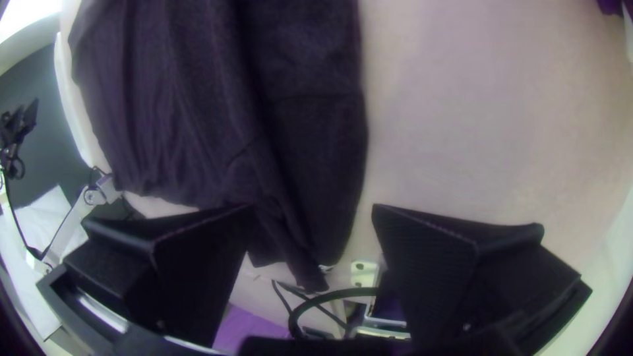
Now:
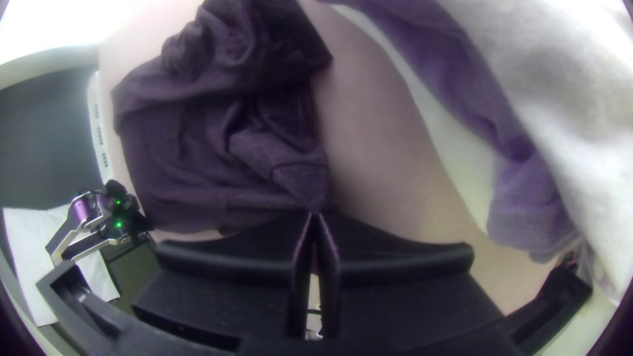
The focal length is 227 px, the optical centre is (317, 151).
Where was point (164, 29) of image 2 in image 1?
out of view
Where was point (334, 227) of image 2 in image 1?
on the gripper
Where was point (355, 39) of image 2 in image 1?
out of view
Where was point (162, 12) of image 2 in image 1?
out of view
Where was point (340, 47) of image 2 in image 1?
out of view
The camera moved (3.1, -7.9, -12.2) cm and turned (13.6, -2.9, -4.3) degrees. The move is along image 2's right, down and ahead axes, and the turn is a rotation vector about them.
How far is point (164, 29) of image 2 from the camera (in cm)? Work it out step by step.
Same point in image 1: out of view, so can't triangulate
Depth: about 27.1 cm
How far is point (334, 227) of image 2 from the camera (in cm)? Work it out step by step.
Same point in image 1: it moves with the camera, so can't triangulate
Depth: about 7.0 cm
